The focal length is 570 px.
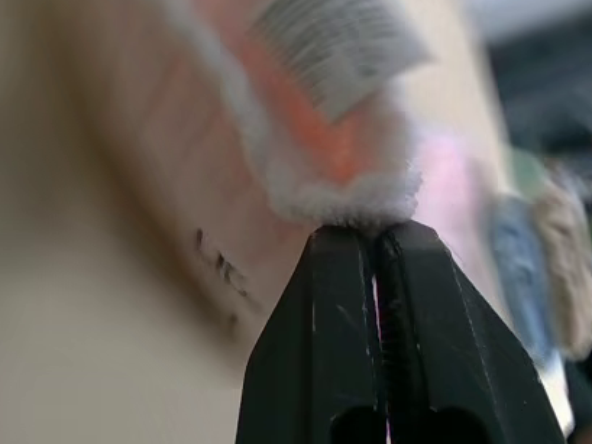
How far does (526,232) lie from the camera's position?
525 millimetres

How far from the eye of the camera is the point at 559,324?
20.54 inches

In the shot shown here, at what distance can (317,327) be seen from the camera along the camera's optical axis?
68 mm

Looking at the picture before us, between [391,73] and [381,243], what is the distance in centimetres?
3.5

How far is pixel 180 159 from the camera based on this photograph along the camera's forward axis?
122 mm

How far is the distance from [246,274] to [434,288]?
0.058 meters

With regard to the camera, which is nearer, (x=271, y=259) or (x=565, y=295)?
(x=271, y=259)

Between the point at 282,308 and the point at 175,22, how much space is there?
0.227ft

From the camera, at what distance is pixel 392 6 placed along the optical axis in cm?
11.2

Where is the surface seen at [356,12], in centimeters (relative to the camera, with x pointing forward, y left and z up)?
(10.7, -1.2, 4.0)

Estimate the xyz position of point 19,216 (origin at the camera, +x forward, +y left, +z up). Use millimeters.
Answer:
(117, 56, 1)

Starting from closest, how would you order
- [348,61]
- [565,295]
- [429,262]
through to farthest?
[429,262] → [348,61] → [565,295]

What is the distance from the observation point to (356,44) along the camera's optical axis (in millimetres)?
104

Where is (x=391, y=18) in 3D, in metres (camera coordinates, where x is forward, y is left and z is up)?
(0.109, -0.019, 0.040)

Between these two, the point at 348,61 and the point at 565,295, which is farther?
the point at 565,295

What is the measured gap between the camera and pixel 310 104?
0.104m

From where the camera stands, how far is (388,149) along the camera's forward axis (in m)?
0.095

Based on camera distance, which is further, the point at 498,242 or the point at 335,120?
the point at 498,242

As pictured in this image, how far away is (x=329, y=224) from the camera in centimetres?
9.3

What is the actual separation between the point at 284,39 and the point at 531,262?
18.86 inches

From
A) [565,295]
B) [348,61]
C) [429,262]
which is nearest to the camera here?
[429,262]

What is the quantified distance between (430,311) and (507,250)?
0.489m

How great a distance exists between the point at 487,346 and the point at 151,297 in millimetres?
90
